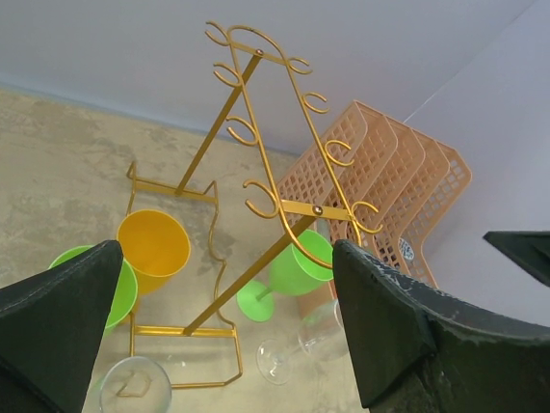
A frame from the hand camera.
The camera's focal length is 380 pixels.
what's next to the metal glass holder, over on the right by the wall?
a peach plastic slotted rack
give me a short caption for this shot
Gripper above a gold stemware holder
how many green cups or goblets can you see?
There are two green ones.
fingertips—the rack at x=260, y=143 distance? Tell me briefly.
0.197 metres.
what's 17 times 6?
17 times 6 is 102.
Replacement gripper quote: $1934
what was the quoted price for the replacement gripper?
The quote was $1934.
